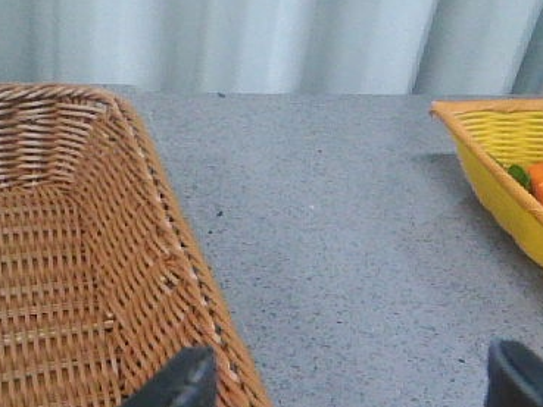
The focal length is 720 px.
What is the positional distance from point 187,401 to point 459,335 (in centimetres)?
38.0

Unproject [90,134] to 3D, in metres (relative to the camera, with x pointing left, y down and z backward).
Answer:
(0.113, -0.043, -0.474)

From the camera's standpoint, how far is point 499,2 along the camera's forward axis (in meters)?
0.740

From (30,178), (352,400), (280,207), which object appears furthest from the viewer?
(280,207)

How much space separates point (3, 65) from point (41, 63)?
0.105ft

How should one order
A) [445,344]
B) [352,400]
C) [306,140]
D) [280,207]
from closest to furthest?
1. [352,400]
2. [445,344]
3. [280,207]
4. [306,140]

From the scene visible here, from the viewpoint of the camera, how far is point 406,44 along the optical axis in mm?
729

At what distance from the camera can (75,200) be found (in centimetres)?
46.7

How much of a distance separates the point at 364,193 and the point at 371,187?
0.47 inches

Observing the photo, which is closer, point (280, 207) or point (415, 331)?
point (415, 331)

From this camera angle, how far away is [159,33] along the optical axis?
0.656 metres

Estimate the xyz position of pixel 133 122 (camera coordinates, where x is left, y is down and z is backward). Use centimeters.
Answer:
(8.3, -4.9, -45.5)

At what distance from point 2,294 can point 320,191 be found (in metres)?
0.248

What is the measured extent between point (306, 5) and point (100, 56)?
0.188m

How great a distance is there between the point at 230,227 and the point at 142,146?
0.094 m

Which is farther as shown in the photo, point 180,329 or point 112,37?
point 112,37

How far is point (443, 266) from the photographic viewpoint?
0.501m

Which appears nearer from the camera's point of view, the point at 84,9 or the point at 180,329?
the point at 180,329

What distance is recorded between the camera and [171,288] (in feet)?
1.181

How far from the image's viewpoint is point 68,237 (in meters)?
0.438

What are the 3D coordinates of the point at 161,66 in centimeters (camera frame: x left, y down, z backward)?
(9.9, -12.3, -67.6)

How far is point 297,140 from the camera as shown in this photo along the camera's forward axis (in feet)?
2.039

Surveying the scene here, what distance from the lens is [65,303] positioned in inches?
15.53
